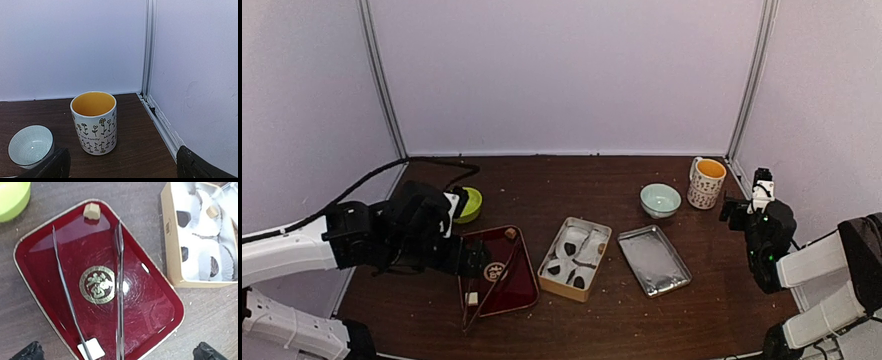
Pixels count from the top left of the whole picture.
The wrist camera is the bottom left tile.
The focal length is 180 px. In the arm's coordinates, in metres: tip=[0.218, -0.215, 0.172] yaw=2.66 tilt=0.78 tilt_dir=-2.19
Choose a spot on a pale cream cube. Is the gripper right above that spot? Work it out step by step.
Pale cream cube: pixel (92, 350)
Going straight down, the gripper lands at: (103, 336)
Error right in the picture ≈ -0.015 m
Error up in the picture ≈ -0.018 m
Picture right, in the arm's axes = (cos(yaw), sin(yaw)) = (cos(2.66), sin(2.66)) = (-0.886, 0.463)
Picture up, in the arm's axes = (-sin(yaw), cos(yaw)) = (-0.463, -0.886)
Move = error right × picture right + error up × picture up = -0.015 × (-0.886, 0.463) + (-0.018) × (-0.463, -0.886) = (0.022, 0.009) m
Target = tip + move = (0.218, -0.215) + (0.022, 0.009) = (0.240, -0.206) m
Distance to move = √(0.022² + 0.009²) = 0.024 m
Lined up (within 0.02 m)? 0.024 ≥ 0.02, so no
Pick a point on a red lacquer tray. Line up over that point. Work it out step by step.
Red lacquer tray: pixel (48, 266)
Going straight down, the gripper lands at: (103, 336)
Error right in the picture ≈ -0.085 m
Error up in the picture ≈ 0.096 m
Picture right, in the arm's axes = (cos(yaw), sin(yaw)) = (cos(2.66), sin(2.66)) = (-0.886, 0.463)
Picture up, in the arm's axes = (-sin(yaw), cos(yaw)) = (-0.463, -0.886)
Move = error right × picture right + error up × picture up = -0.085 × (-0.886, 0.463) + 0.096 × (-0.463, -0.886) = (0.031, -0.124) m
Target = tip + move = (0.218, -0.215) + (0.031, -0.124) = (0.249, -0.339) m
Distance to move = √(0.031² + (-0.124)²) = 0.128 m
Lined up to begin with (within 0.02 m)? 0.128 ≥ 0.02, so no
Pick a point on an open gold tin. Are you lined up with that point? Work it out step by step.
Open gold tin: pixel (169, 242)
Going straight down, the gripper lands at: (103, 336)
Error right in the picture ≈ 0.099 m
Error up in the picture ≈ 0.140 m
Picture right, in the arm's axes = (cos(yaw), sin(yaw)) = (cos(2.66), sin(2.66)) = (-0.886, 0.463)
Picture up, in the arm's axes = (-sin(yaw), cos(yaw)) = (-0.463, -0.886)
Move = error right × picture right + error up × picture up = 0.099 × (-0.886, 0.463) + 0.140 × (-0.463, -0.886) = (-0.153, -0.078) m
Target = tip + move = (0.218, -0.215) + (-0.153, -0.078) = (0.065, -0.293) m
Distance to move = √((-0.153)² + (-0.078)²) = 0.172 m
Lined up (within 0.02 m)? 0.172 ≥ 0.02, so no
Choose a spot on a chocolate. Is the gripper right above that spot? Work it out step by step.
Chocolate: pixel (183, 219)
Going straight down, the gripper lands at: (103, 336)
Error right in the picture ≈ 0.132 m
Error up in the picture ≈ 0.188 m
Picture right, in the arm's axes = (cos(yaw), sin(yaw)) = (cos(2.66), sin(2.66)) = (-0.886, 0.463)
Picture up, in the arm's axes = (-sin(yaw), cos(yaw)) = (-0.463, -0.886)
Move = error right × picture right + error up × picture up = 0.132 × (-0.886, 0.463) + 0.188 × (-0.463, -0.886) = (-0.204, -0.105) m
Target = tip + move = (0.218, -0.215) + (-0.204, -0.105) = (0.014, -0.320) m
Distance to move = √((-0.204)² + (-0.105)²) = 0.229 m
Lined up (within 0.02 m)? 0.229 ≥ 0.02, so no
